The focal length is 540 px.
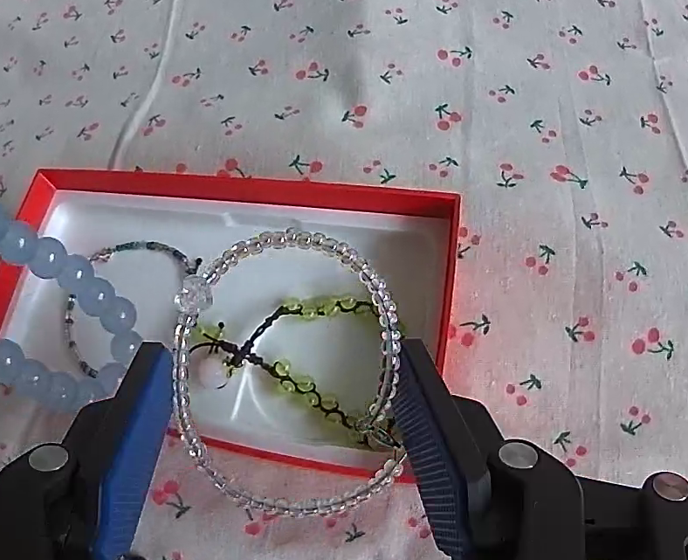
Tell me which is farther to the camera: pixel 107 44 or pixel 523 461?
pixel 107 44

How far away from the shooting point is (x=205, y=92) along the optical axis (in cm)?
28.3

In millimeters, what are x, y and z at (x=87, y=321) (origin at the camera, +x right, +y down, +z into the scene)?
(-101, 18, 198)

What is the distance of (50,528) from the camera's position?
0.063 metres

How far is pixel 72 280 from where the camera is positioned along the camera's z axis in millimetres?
140

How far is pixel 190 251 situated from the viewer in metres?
0.203

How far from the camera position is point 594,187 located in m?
0.226

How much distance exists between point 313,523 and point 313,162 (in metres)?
0.156

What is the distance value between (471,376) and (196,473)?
0.373 ft

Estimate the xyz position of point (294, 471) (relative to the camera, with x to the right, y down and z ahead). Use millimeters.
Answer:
(-17, 73, 196)

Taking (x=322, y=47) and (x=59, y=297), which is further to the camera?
(x=322, y=47)

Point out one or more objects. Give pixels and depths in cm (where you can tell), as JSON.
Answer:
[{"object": "red box", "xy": [443, 293], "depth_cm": 17.4}, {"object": "clear bead bracelet", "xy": [373, 271]}, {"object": "thin dark bead bracelet", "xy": [141, 251]}, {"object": "bed", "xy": [543, 39], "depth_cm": 26.5}, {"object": "blue bead bracelet", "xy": [37, 310]}]

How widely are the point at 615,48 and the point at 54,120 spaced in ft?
1.121

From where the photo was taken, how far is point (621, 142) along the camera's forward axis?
0.238 metres

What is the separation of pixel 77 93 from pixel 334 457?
287 mm

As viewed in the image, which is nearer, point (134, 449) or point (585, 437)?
point (134, 449)

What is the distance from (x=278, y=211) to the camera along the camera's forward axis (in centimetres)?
19.5

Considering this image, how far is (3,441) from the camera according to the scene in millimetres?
208
